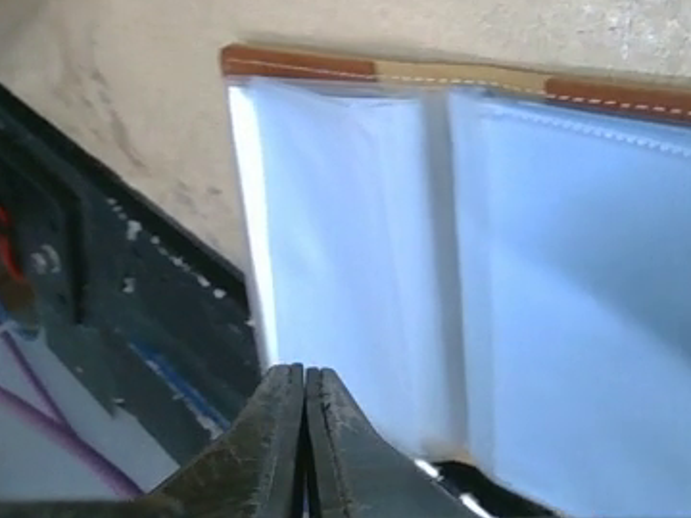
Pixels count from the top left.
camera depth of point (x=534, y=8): 157 mm
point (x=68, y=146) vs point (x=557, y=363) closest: Point (x=557, y=363)
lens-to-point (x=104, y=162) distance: 326 mm
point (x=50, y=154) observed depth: 346 mm
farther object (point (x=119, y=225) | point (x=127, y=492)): Point (x=127, y=492)
